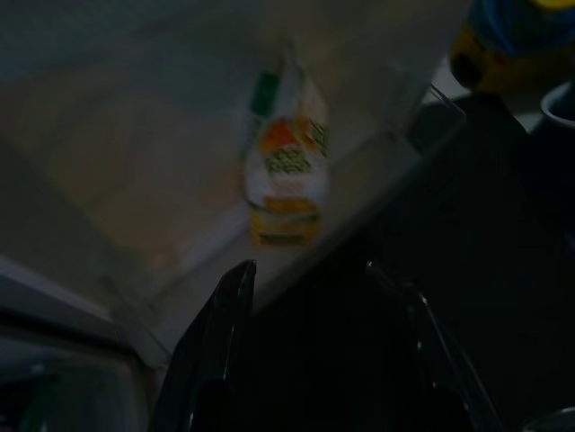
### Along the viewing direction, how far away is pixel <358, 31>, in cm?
~24.0 cm

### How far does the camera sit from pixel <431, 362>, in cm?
~7.6 cm

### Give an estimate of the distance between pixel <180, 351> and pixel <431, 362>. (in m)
~0.053 m

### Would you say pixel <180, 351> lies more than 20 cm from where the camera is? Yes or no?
no

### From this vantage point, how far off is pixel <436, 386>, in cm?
~7.2 cm

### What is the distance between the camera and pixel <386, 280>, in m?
~0.103 m

